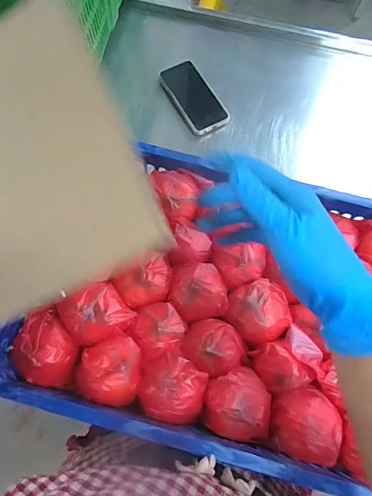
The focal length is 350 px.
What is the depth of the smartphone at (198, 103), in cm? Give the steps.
Edges: (172, 66), (215, 131)
True size parallel to the image plane: about 15.0 cm
Size in the image = sqrt((215 - 172)^2 + (131 - 66)^2) = 78 px
Distance = focal length * true size / size in the image = 350 * 15.0 / 78 = 67.3 cm
